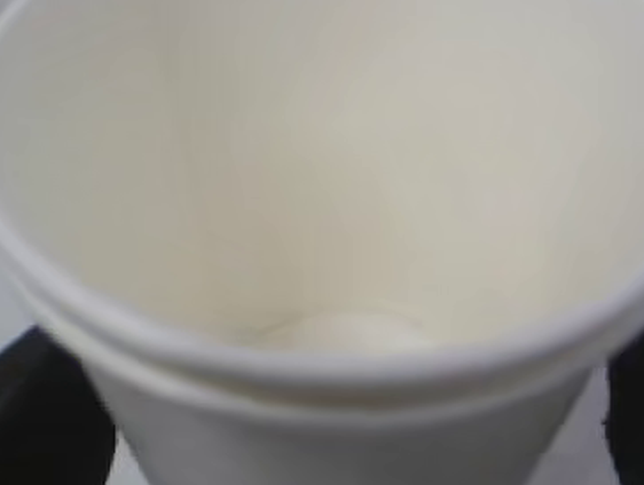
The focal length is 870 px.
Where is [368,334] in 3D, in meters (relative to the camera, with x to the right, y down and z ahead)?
(0.009, 0.017, 0.161)

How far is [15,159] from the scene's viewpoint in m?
0.097

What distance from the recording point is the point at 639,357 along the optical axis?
0.103m

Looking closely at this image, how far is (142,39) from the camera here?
11.3 cm

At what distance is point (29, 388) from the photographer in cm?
9.4

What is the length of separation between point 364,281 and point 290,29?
54 millimetres

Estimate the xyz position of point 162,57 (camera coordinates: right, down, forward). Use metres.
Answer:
(-0.021, -0.025, 0.117)

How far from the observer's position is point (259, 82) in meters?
0.128

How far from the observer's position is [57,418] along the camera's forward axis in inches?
3.87

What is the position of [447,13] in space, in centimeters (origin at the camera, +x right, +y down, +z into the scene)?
(1.7, -3.2, 11.8)

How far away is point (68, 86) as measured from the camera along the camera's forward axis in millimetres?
106

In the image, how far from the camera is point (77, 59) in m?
0.106

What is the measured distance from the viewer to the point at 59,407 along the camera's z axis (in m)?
0.099

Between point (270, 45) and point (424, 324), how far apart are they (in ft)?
0.202
